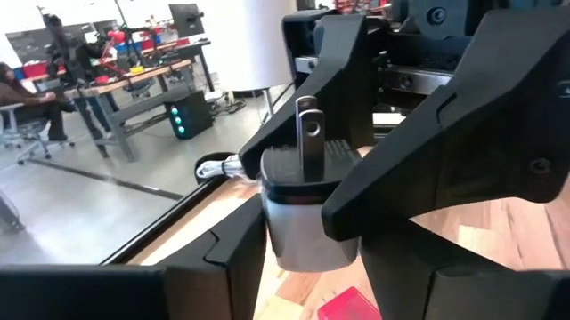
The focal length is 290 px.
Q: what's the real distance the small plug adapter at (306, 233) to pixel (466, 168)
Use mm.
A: around 52 millimeters
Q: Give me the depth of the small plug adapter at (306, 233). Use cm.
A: around 8.2 centimeters
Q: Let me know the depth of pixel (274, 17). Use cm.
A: around 44.8 centimeters
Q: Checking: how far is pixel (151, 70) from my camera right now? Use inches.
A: around 124.0 inches
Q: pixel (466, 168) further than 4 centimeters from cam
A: yes
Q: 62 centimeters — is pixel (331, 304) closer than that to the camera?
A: yes
